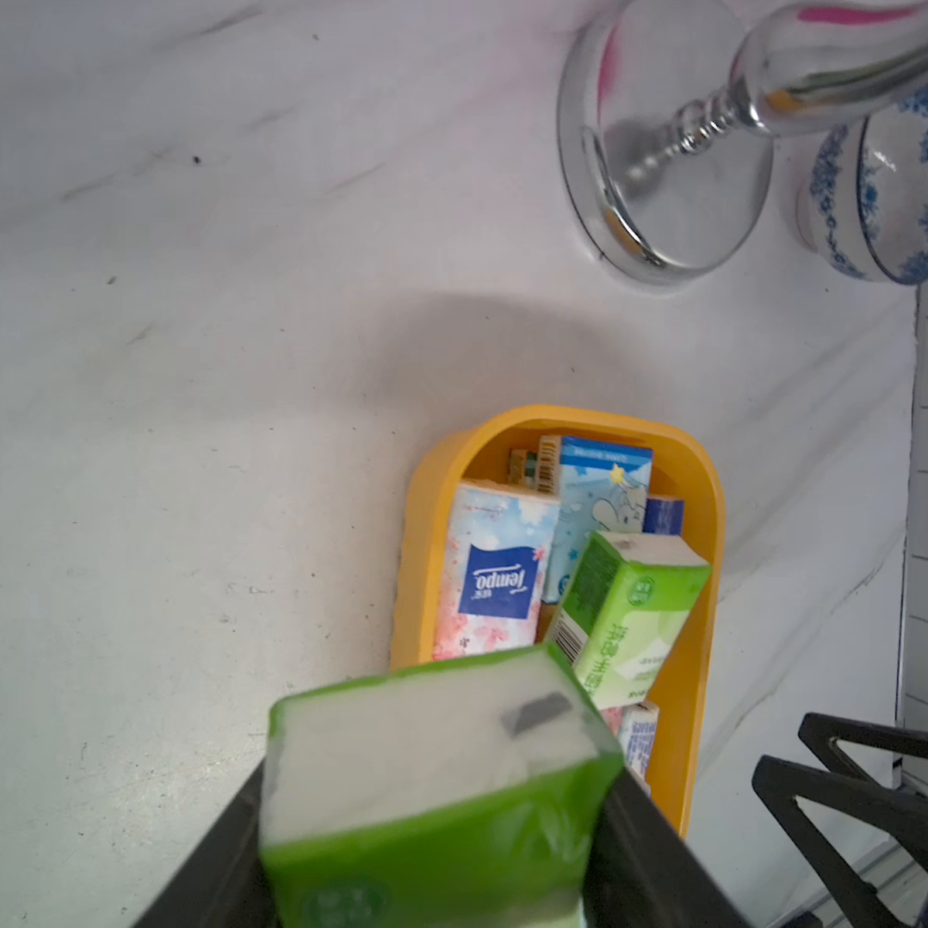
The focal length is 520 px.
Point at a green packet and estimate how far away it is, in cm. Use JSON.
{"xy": [638, 581], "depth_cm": 20.7}
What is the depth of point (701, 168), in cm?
28.4
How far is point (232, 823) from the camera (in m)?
0.07
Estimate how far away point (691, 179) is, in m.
0.28
